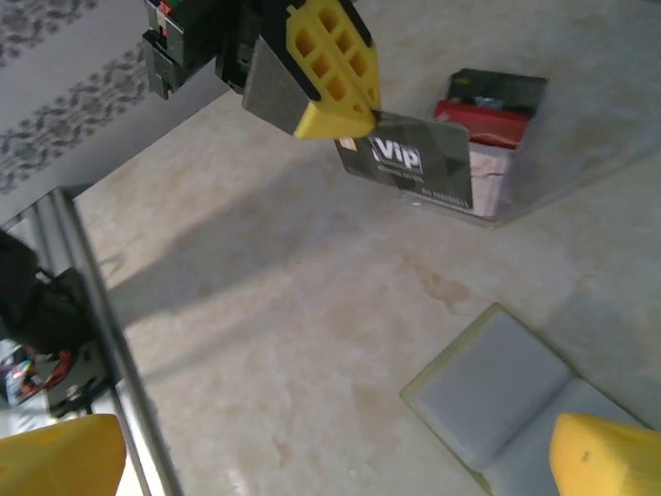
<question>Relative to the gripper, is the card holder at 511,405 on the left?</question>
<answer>no</answer>
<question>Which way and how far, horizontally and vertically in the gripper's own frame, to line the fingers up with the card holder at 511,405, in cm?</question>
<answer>It's 12 centimetres right and 14 centimetres down in the gripper's frame.</answer>
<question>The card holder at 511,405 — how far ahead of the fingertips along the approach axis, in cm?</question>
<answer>The card holder at 511,405 is 16 centimetres ahead.</answer>
